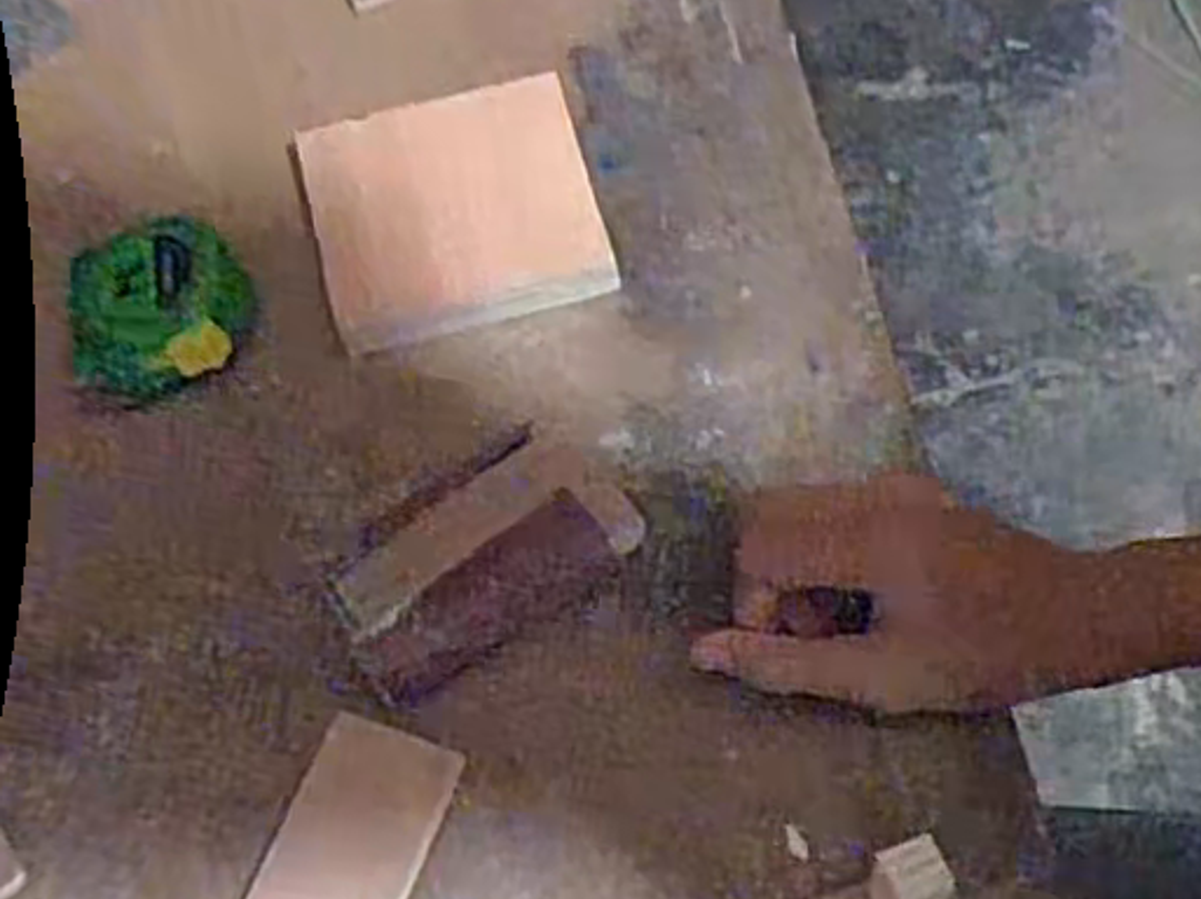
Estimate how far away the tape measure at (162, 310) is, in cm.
55.7
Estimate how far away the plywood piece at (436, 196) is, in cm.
59.4
